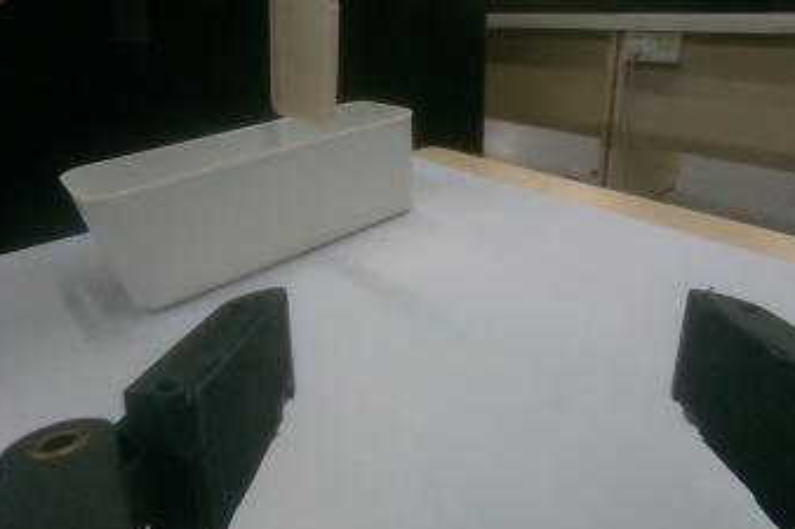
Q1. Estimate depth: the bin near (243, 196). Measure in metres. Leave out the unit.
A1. 0.383

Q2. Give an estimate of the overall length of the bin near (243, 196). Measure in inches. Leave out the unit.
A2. 10.2

